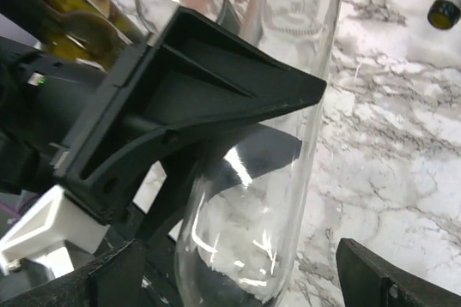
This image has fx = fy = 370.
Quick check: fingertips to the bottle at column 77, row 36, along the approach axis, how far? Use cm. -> 23.2 cm
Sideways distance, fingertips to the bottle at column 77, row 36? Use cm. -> left 14.8 cm
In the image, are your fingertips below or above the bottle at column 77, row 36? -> below
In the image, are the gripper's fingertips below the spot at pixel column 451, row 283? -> no
